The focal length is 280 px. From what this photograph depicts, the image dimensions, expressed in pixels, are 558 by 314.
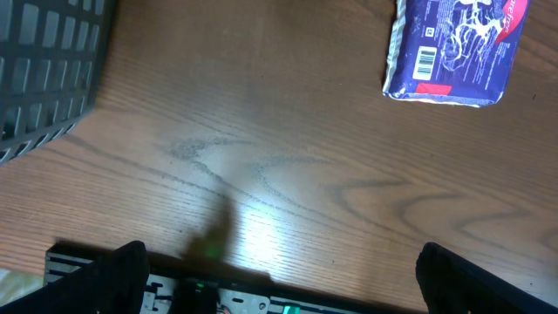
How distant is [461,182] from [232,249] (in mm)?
337

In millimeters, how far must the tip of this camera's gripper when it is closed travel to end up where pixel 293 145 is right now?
276

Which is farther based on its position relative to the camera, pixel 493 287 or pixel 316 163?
pixel 316 163

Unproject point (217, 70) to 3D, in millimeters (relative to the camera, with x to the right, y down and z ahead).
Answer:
(-75, -104, 336)

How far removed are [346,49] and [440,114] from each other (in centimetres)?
15.3

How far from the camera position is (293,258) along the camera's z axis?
41.0 centimetres

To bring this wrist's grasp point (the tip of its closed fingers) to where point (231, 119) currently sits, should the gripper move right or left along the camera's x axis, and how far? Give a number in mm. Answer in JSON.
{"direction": "left", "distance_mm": 60}

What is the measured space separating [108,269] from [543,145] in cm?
52.3

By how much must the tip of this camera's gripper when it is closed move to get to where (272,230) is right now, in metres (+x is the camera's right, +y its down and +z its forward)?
(-0.011, 0.068, 0.300)

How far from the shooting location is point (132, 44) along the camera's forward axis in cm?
32.2

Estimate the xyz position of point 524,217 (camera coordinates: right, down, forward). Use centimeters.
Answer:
(36.6, 9.0, 42.1)

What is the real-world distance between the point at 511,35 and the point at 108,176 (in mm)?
495

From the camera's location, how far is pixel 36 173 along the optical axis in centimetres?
35.3

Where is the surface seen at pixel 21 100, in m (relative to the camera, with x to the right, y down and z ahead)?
(-0.190, -0.042, 0.205)

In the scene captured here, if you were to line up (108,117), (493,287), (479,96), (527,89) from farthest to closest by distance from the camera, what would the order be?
(527,89), (108,117), (479,96), (493,287)

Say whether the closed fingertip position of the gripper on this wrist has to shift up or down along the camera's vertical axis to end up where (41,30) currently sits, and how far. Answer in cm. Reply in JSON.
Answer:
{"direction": "up", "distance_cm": 12.6}

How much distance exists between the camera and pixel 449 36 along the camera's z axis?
298 mm

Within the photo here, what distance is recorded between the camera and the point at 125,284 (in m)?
0.082

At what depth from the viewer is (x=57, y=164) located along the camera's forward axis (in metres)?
0.352

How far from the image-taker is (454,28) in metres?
0.296

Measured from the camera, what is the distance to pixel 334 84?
349 mm

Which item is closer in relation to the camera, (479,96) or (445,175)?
(479,96)

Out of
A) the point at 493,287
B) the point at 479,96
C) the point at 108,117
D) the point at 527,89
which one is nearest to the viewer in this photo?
the point at 493,287

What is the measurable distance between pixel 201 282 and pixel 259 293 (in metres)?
0.082

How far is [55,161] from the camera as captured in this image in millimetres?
351

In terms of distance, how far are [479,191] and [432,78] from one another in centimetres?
20.3

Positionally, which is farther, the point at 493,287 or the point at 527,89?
the point at 527,89
